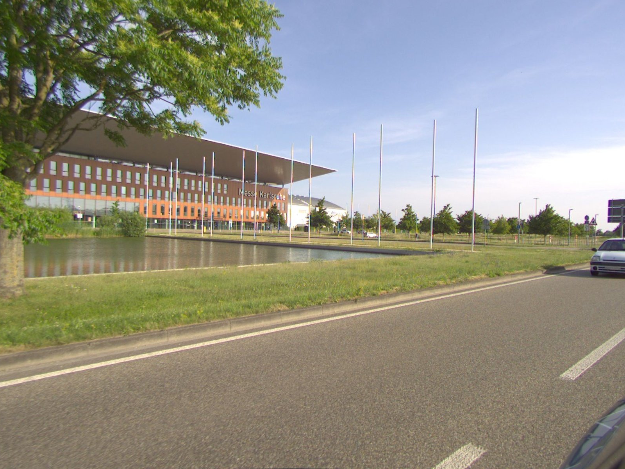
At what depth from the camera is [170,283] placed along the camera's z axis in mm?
10500

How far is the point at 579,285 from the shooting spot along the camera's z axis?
11.5 meters

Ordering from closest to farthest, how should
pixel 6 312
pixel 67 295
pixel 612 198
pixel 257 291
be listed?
pixel 6 312
pixel 67 295
pixel 257 291
pixel 612 198

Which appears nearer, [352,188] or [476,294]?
[476,294]

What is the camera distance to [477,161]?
33894 mm

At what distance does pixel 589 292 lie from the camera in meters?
10.1

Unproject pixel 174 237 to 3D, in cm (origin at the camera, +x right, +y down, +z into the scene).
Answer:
(-2071, 48, 5724)

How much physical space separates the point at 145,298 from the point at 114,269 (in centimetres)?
493

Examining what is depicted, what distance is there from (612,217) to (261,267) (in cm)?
3960

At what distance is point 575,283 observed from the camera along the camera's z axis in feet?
38.9

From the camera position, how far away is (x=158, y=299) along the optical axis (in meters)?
9.69

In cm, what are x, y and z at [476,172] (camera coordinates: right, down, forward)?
(1406, -510, 3387)

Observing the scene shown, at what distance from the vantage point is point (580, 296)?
9.50 metres

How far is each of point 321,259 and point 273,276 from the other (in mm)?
7088

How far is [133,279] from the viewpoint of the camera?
1213 cm

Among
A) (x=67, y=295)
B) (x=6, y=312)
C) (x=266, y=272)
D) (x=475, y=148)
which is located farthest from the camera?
(x=475, y=148)

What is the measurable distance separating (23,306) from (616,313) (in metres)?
11.9

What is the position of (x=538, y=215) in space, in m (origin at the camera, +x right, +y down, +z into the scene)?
(46.44, -3.67, 81.75)

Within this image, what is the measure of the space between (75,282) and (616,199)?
46753 mm

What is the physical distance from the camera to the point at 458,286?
10856 mm

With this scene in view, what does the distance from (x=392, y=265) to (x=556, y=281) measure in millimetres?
7393

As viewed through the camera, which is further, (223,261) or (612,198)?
(612,198)

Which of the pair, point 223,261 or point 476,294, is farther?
point 223,261
